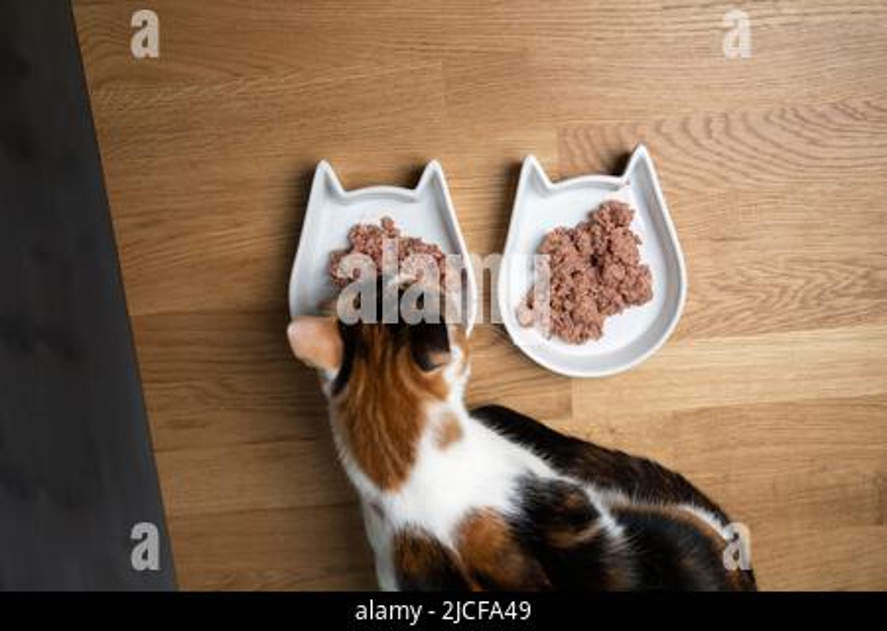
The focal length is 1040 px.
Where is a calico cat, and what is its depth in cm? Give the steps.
Position in the image: (497, 478)
Endpoints: (288, 336), (753, 588)
Apparent size = sqrt((753 - 288)**2 + (588 - 336)**2) = 529 px
Physical size ~ 32.6 cm
Distance from the camera = focal length * physical size / apparent size = 1040 * 32.6 / 529 = 64.1 cm
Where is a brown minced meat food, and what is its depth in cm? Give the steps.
Position in the image: (592, 275)
Endpoints: (554, 334), (631, 210)
Apparent size = sqrt((631 - 554)**2 + (334 - 210)**2) = 146 px
Physical size ~ 9.7 cm
Distance from the camera = focal length * physical size / apparent size = 1040 * 9.7 / 146 = 69.1 cm
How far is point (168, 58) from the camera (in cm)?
68.6
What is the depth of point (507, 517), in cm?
64.3
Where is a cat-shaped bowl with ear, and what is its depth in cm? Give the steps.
Position in the image: (570, 211)
Endpoints: (582, 176), (606, 375)
Apparent size = sqrt((606 - 582)**2 + (375 - 176)**2) = 200 px
Physical size ~ 13.4 cm
Distance from the camera = focal length * physical size / apparent size = 1040 * 13.4 / 200 = 69.7 cm
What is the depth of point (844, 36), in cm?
68.7
